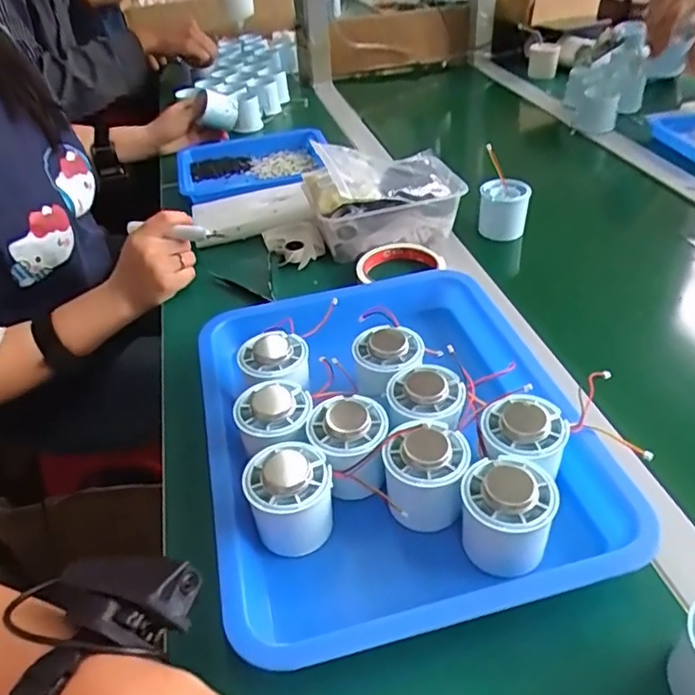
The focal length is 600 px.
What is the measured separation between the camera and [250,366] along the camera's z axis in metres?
0.456

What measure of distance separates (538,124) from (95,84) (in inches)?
34.70

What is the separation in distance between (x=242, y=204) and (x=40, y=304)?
267mm

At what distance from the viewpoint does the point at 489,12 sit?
3.798 feet

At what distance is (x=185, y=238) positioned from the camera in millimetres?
629

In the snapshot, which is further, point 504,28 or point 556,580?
point 504,28

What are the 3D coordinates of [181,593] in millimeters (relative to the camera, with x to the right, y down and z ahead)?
(-82, 121, 294)

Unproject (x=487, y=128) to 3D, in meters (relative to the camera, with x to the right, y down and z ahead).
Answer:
(0.311, -0.486, 1.328)

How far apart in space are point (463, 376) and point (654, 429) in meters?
1.504

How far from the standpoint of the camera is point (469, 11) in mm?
1155

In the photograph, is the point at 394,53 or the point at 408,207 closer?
the point at 408,207

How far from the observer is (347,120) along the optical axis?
1031mm

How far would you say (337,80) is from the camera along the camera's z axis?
3.888 ft

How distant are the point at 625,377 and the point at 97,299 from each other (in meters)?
1.540

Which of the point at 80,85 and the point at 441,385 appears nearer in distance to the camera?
the point at 441,385

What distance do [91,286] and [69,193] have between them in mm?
133

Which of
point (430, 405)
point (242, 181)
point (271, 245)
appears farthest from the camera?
point (242, 181)

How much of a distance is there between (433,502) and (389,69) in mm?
1102

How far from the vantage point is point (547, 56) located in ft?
3.669

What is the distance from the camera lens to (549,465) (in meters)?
0.378

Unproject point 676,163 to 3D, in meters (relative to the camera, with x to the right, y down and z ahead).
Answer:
(0.472, -0.263, 0.857)

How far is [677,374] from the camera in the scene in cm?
163.9

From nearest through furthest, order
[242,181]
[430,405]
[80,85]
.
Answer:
[430,405], [242,181], [80,85]
